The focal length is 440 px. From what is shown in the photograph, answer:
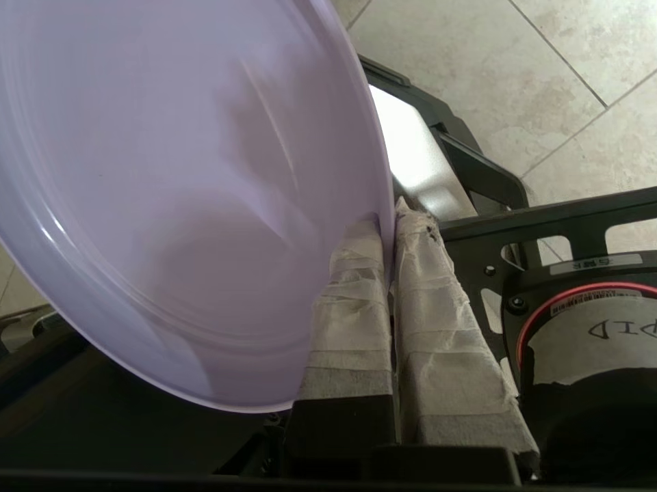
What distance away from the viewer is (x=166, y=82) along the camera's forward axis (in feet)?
0.552

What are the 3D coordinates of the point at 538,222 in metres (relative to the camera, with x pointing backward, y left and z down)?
(-0.221, -0.109, -0.012)

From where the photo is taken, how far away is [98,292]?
0.204 metres

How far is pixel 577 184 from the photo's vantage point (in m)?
0.623

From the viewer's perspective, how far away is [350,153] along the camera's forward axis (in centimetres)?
13.6

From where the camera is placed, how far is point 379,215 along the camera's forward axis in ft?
0.411

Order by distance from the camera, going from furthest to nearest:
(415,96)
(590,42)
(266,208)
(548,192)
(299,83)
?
(548,192)
(590,42)
(415,96)
(266,208)
(299,83)

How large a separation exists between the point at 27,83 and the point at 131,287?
92 mm

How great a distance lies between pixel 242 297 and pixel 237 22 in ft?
0.353

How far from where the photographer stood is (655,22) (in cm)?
50.6

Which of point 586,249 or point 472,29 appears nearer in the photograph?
point 586,249

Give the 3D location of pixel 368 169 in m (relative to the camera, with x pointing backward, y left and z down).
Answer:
(-0.131, -0.012, -0.023)

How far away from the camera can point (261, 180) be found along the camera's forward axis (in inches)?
6.82

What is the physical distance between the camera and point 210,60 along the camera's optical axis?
156mm

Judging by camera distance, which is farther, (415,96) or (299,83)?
(415,96)

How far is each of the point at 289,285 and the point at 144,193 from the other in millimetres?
77

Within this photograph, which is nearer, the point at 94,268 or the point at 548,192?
the point at 94,268

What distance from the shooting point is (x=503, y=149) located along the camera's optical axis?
2.101 ft

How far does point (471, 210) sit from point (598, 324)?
0.283 meters

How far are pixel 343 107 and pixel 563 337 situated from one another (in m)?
0.143

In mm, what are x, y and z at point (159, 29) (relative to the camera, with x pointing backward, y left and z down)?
(-157, 59, -76)

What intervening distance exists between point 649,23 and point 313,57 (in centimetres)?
58.7

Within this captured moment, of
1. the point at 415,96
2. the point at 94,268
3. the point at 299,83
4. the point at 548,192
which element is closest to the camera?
the point at 299,83
